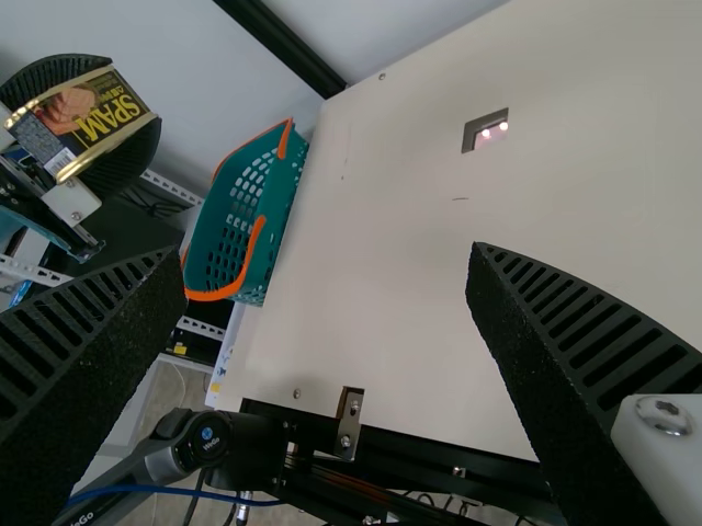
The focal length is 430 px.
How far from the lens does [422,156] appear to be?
61.2 centimetres

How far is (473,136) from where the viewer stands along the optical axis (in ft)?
1.83

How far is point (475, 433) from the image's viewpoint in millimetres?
408

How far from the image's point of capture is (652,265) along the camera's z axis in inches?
14.10

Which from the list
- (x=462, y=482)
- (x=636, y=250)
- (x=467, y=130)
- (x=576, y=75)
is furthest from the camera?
(x=467, y=130)

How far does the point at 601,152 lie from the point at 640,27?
15.0 cm

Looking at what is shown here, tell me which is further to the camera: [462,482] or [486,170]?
[486,170]

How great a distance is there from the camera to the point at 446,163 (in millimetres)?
573

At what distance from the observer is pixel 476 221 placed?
0.50m

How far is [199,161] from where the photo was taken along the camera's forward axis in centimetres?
135.8

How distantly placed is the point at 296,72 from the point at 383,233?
1.430 feet

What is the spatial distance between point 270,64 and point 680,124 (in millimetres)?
756

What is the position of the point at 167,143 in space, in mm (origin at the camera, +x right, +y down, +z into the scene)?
(-557, -361, 1291)

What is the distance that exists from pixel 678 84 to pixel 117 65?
109.2 cm

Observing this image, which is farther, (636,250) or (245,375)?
(245,375)

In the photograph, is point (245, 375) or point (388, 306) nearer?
point (388, 306)

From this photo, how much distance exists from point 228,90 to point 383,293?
0.71 metres

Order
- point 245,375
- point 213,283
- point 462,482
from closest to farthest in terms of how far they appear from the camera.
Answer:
point 462,482 → point 245,375 → point 213,283

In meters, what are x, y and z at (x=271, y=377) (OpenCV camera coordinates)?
(-0.123, 0.176, 0.656)

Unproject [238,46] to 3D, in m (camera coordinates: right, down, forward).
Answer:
(-0.232, -0.443, 0.875)

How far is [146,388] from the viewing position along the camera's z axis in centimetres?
260.8

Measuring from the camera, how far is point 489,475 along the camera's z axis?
388mm

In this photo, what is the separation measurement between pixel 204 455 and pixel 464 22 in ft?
2.45
